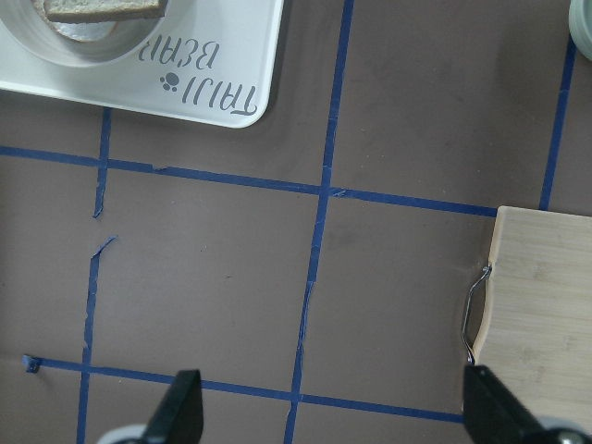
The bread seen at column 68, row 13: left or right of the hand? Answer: Left!
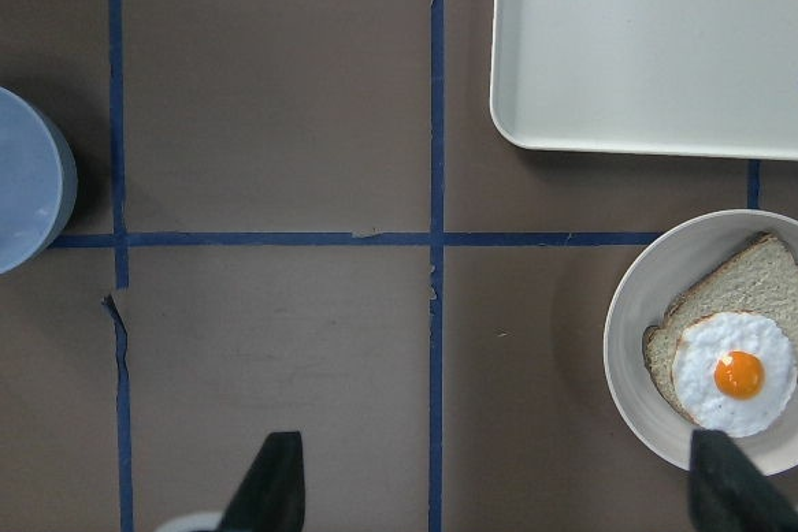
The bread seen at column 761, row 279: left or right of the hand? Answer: Right!
